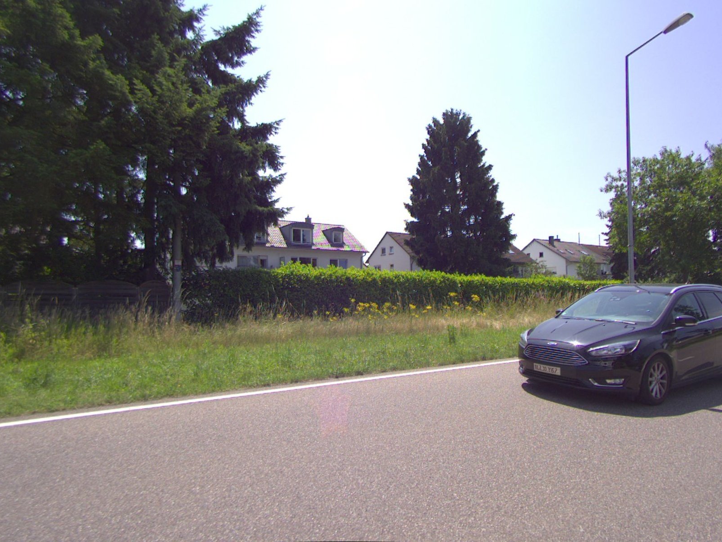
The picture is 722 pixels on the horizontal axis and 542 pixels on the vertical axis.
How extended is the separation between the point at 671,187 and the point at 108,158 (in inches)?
1293

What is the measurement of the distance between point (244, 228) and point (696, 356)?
1511 centimetres

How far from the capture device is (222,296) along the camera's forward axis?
54.5ft

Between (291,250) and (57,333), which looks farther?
(291,250)

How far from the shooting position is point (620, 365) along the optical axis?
611 centimetres

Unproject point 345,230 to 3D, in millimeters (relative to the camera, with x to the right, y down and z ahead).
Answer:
(-1947, -4871, 55563)

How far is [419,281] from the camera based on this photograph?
71.7ft

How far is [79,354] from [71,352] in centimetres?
13

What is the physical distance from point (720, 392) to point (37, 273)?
1699 centimetres

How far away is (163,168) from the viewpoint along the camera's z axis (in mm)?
14221

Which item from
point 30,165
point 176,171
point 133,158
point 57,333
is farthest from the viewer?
point 176,171

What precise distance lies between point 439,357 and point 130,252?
15330mm

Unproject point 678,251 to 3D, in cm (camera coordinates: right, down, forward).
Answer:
(1998, -119, 2862)

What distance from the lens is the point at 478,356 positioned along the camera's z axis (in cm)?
866

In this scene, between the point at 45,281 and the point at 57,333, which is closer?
the point at 57,333

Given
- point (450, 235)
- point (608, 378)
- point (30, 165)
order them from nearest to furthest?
point (608, 378) → point (30, 165) → point (450, 235)

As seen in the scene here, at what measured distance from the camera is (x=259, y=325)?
10.8m

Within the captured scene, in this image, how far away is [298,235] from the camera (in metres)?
55.8

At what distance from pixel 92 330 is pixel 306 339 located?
4512 mm

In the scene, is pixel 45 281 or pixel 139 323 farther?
pixel 45 281

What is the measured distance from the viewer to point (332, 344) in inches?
382

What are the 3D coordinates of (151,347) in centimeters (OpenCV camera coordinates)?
(-418, 147, 876)

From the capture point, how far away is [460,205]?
36.3 meters
